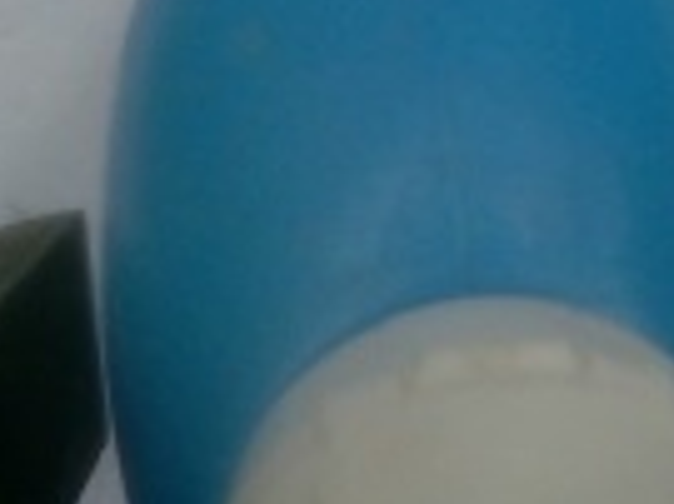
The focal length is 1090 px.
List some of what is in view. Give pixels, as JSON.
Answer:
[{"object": "blue bottle", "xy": [451, 147]}]

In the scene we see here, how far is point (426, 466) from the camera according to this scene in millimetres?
50

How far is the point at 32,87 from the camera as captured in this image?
0.765ft

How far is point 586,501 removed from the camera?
4.8cm

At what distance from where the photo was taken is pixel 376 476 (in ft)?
0.149

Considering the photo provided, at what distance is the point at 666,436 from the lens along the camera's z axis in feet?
0.166

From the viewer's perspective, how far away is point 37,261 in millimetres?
92
